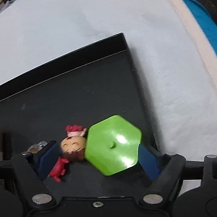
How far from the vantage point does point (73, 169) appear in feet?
0.751

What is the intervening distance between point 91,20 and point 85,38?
37 millimetres

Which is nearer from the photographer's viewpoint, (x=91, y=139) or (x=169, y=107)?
(x=91, y=139)

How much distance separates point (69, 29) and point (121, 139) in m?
0.239

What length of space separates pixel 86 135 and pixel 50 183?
3.36 inches

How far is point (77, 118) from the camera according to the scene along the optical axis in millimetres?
251

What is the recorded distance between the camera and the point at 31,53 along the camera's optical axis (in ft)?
1.098

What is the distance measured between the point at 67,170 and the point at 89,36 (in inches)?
8.22

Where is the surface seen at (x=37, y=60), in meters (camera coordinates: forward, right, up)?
(0.322, -0.129, 0.089)

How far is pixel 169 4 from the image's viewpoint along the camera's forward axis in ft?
0.829

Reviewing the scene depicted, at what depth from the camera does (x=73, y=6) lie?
0.333 meters

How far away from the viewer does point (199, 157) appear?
184 mm

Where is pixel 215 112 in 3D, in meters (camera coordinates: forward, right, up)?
(0.192, 0.123, -0.005)

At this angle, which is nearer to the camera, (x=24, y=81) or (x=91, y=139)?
(x=91, y=139)

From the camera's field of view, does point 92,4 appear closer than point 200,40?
No

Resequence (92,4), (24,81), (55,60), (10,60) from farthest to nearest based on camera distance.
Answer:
1. (10,60)
2. (92,4)
3. (24,81)
4. (55,60)

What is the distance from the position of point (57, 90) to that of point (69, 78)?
0.025m

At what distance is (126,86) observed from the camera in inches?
9.56

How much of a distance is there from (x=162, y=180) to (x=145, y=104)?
0.138 m

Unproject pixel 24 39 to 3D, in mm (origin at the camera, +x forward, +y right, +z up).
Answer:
(357, -181, 147)

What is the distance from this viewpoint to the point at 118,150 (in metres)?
0.173

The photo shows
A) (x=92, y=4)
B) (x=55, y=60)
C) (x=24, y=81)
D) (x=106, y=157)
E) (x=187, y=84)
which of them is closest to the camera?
(x=106, y=157)

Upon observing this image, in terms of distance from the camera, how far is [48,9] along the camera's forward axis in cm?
36.4
